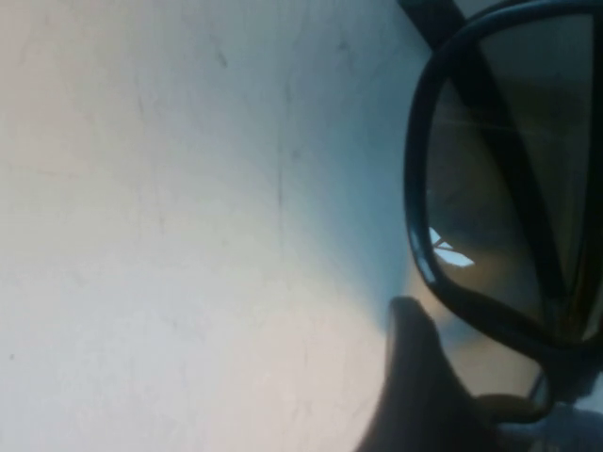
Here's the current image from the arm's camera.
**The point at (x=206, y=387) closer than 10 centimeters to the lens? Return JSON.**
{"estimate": false}

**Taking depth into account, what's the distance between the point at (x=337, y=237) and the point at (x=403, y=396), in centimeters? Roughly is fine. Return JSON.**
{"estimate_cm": 6}

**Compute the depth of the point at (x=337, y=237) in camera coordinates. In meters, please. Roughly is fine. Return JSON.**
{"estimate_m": 0.13}

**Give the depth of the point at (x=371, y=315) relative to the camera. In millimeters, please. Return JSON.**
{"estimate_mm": 138}

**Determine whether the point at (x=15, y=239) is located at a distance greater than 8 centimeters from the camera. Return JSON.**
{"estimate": true}

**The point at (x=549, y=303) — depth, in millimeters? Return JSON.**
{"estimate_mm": 130}

